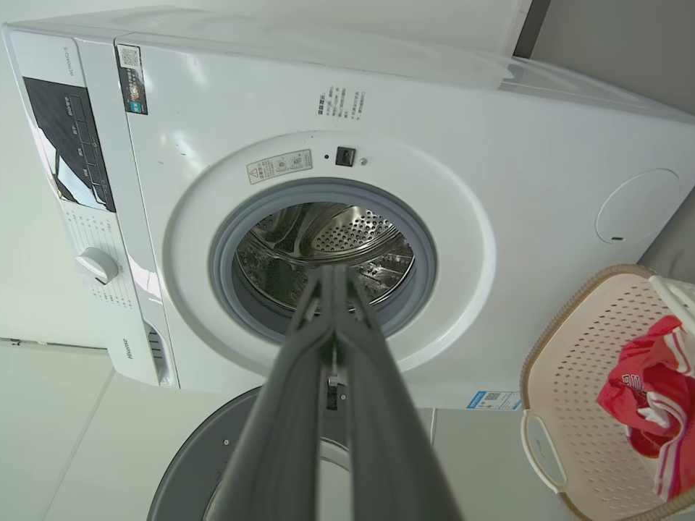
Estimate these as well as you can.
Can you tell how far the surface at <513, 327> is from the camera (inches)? The camera is 24.1 in from the surface at <513, 327>.
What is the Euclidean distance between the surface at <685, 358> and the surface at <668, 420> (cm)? Estimated: 7.1 cm.
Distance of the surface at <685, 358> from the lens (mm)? 402 mm or so.
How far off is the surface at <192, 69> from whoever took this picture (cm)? Somewhere near 34.7 cm.
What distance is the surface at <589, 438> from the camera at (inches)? Looks like 21.2 in.
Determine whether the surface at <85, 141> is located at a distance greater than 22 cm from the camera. yes
